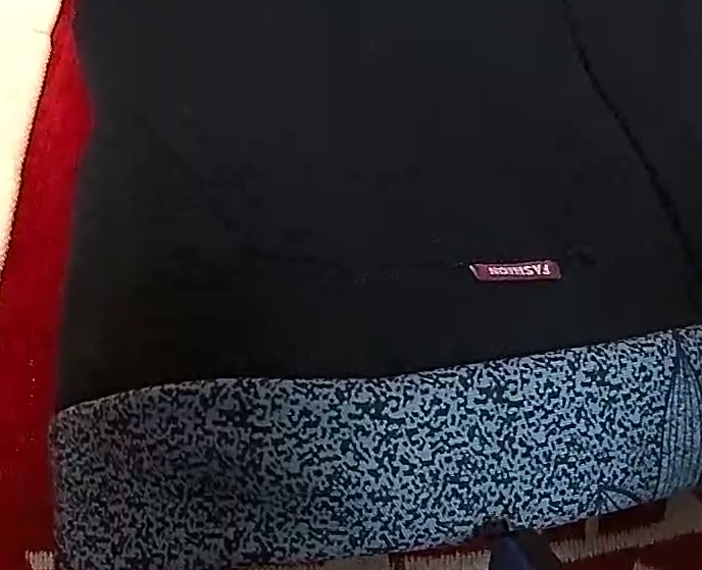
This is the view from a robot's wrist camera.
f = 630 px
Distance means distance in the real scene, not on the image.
The spot at (431, 211) and the spot at (501, 253): distance? -> 0.8 in
The spot at (381, 165) and the spot at (359, 327): distance? -> 1.9 in
The spot at (183, 374) and the spot at (266, 458): distance? -> 1.0 in
quick check: the spot at (501, 253) or the spot at (106, 13) closer to cam? -> the spot at (501, 253)
Depth of the spot at (359, 327) from the viewer? -> 5.1 in
Which is further off, the spot at (431, 211) or the spot at (183, 374)? -> the spot at (431, 211)
What's the z-distance of the spot at (266, 458) from the camera? -> 4.4 in
